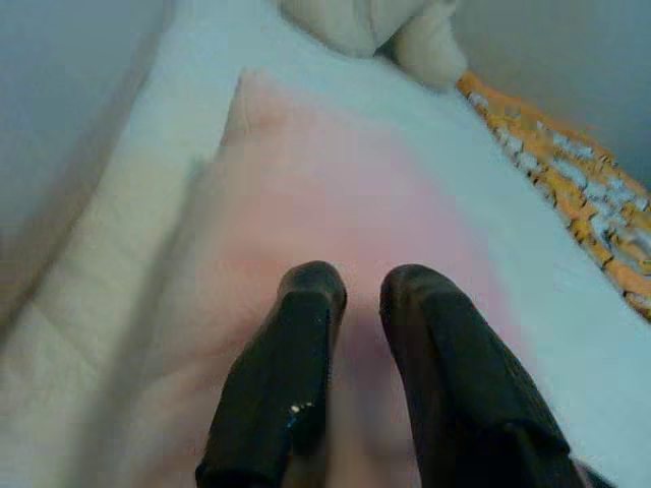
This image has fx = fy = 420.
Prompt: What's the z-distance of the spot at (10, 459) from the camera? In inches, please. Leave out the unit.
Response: 8.5

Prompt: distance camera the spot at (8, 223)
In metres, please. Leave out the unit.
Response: 0.185

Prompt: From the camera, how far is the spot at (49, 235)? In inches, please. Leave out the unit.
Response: 9.1

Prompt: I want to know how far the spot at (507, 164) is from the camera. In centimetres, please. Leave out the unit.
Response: 94.4

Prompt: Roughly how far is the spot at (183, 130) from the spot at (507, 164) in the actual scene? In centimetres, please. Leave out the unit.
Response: 74.5

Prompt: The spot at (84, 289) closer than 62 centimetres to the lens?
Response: Yes

